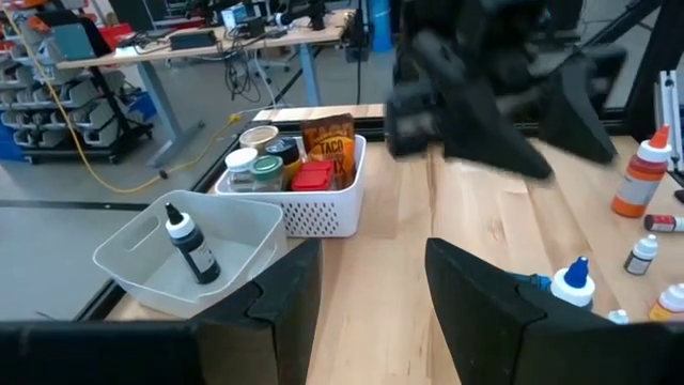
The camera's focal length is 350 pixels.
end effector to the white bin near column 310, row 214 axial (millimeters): 319
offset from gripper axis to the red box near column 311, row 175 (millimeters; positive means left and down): (55, 75)
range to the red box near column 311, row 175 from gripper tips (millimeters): 352
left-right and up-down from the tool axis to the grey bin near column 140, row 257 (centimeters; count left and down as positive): (27.2, 16.8)
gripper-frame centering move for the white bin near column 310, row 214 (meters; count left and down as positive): (0.056, 0.122)
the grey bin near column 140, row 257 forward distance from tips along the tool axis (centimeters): 28.8
